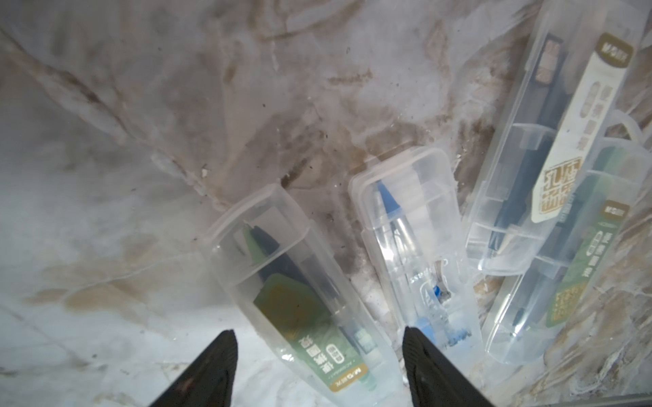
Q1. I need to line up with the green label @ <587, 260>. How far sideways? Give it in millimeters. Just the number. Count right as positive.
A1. +146

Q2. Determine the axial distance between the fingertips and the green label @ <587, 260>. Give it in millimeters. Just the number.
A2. 39

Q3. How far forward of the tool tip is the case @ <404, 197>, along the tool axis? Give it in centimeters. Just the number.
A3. 4.2

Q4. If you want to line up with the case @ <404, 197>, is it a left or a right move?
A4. right

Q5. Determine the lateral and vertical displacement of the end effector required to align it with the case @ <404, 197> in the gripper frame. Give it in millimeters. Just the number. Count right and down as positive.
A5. +41, -42

